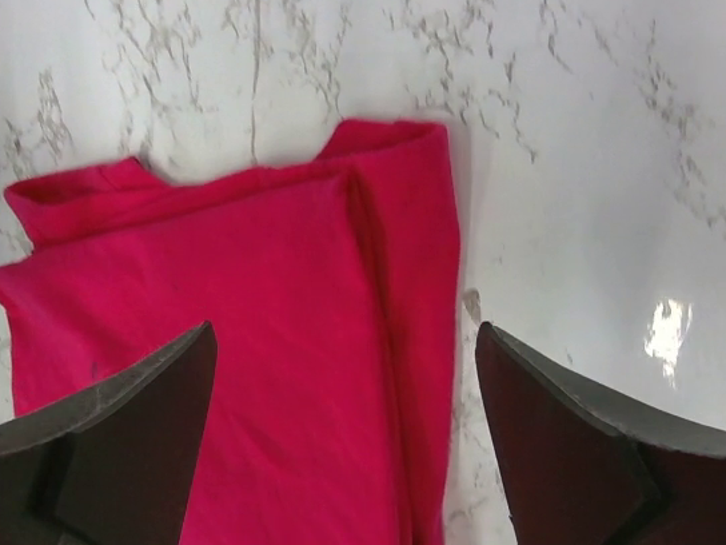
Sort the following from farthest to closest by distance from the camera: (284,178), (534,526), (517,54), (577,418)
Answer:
(284,178)
(517,54)
(534,526)
(577,418)

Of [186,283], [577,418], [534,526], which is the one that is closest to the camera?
[577,418]

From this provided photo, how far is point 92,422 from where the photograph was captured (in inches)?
3.19

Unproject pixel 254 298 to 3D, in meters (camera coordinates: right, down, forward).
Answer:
(-0.047, 0.011, 0.226)

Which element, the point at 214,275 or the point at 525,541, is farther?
the point at 214,275

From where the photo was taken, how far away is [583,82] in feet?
0.607

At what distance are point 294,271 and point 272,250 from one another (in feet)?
0.043

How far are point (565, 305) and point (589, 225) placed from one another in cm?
3.1

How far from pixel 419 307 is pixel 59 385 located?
8.27 inches

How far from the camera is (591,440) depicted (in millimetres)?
80

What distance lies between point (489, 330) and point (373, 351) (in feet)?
0.245

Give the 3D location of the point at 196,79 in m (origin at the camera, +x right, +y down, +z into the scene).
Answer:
(-0.083, -0.096, 0.256)

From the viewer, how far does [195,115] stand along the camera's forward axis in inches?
10.21

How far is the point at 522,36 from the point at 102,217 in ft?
0.746

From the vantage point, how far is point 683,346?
0.184m

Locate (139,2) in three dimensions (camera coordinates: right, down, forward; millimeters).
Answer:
(-116, -141, 265)

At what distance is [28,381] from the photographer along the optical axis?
0.292 meters

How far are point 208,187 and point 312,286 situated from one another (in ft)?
0.260

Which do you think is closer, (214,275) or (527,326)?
(527,326)

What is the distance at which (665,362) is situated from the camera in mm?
187

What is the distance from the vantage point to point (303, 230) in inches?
8.22

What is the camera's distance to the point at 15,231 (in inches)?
13.21

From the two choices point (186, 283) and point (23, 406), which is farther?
point (23, 406)
